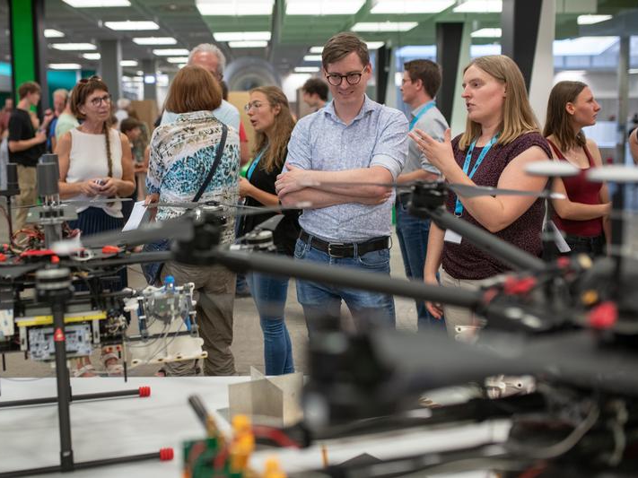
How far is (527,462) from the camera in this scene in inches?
39.7

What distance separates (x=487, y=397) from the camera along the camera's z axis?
1.26 meters

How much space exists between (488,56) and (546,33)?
151 inches

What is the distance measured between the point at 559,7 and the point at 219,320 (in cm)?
442

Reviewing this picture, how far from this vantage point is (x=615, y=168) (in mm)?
932

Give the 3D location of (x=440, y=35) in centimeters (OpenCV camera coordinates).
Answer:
(157, -265, 935)

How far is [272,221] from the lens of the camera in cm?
186

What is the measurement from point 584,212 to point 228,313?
1.54 m

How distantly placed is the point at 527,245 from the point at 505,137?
34 cm

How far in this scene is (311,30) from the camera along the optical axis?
11203 millimetres

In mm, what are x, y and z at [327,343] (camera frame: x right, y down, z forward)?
(9, 110, 759)

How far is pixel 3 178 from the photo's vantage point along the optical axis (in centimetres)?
1124

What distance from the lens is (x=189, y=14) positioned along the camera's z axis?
11.5m

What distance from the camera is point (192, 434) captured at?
2036 millimetres

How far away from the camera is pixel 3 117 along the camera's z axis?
470 inches

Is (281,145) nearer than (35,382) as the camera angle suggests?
No

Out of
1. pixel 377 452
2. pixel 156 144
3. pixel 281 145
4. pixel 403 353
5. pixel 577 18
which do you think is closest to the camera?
pixel 403 353

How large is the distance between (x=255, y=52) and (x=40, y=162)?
42.8 ft

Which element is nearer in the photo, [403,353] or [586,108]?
[403,353]

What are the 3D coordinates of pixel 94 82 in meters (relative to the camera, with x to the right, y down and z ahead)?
(-1.09, -0.76, 3.46)

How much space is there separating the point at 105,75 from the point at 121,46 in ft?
2.45

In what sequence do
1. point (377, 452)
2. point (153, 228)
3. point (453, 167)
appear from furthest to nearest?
point (453, 167)
point (377, 452)
point (153, 228)

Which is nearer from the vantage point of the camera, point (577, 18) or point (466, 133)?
point (466, 133)
